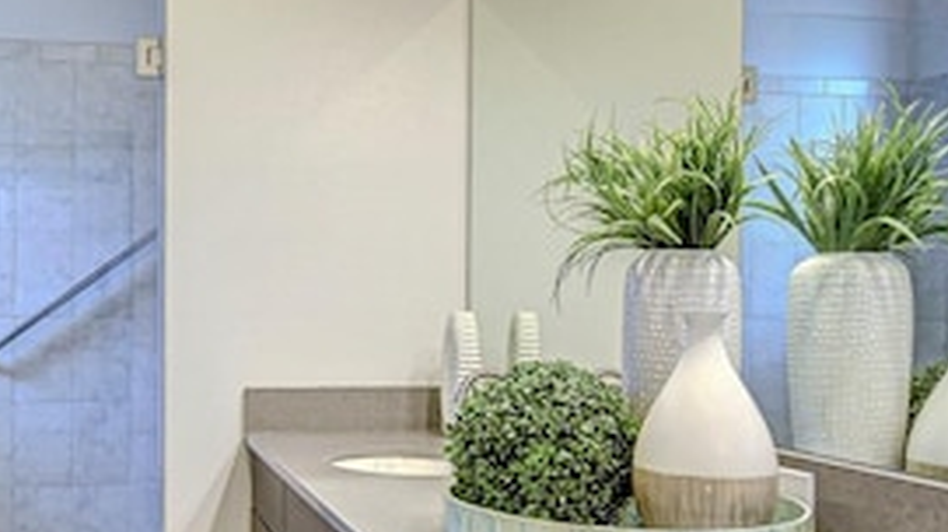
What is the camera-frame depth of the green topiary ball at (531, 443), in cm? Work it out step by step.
Opposite edges: (447, 443), (636, 443)
Physical size across the line of sight ≈ 23.1 cm
Size in pixels = 636 - 447 = 189 px
Focal length ≈ 1140 px
Distance = focal length × physical size / size in pixels = 1140 × 23.1 / 189 = 139.3 cm
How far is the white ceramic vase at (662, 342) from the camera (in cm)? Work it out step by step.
Opposite edges: (644, 251), (644, 414)
Physical size across the line of sight ≈ 22.1 cm
Size in pixels = 414 - 251 = 163 px
Distance = focal length × physical size / size in pixels = 1140 × 22.1 / 163 = 154.6 cm
